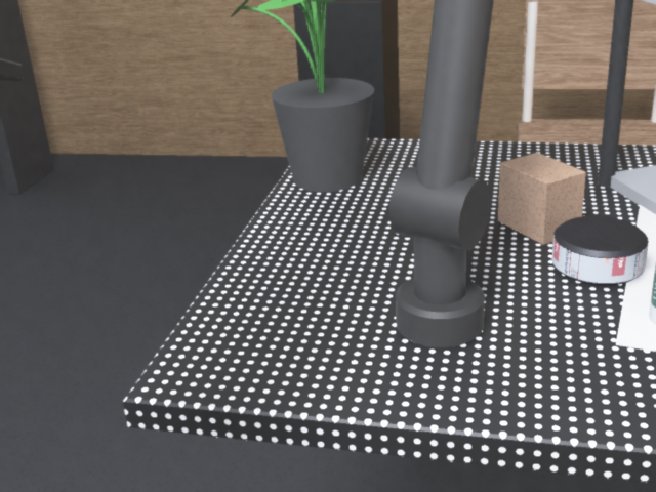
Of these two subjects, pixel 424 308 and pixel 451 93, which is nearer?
pixel 451 93

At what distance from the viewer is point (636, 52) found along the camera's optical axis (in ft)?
8.032

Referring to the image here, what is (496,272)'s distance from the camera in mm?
803

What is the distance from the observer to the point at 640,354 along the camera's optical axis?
66.9cm

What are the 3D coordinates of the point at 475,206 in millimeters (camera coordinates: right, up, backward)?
(114, 31, -651)

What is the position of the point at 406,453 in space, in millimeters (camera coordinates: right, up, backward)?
(58, -152, -615)

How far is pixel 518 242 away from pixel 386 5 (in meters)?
1.459

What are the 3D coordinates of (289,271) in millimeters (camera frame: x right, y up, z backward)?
(-38, -25, -828)

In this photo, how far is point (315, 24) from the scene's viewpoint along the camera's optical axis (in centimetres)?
96.4

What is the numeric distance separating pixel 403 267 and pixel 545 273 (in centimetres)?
13.6

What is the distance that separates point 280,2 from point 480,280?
1.128ft

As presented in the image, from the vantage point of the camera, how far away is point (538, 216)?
84.2cm

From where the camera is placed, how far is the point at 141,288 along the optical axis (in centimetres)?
272.4

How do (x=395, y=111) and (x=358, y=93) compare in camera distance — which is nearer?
(x=358, y=93)

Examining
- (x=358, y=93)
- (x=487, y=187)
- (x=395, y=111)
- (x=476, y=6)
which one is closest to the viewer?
(x=476, y=6)

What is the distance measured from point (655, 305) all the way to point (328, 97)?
0.442 meters

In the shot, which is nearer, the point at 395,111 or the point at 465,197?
the point at 465,197

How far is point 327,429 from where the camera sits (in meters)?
0.622

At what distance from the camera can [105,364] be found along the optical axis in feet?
7.681

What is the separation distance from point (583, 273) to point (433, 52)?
0.266 metres

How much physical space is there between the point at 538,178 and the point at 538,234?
58 millimetres

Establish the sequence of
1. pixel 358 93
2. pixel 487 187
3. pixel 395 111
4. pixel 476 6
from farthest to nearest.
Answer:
pixel 395 111
pixel 358 93
pixel 487 187
pixel 476 6

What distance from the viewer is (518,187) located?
33.77 inches
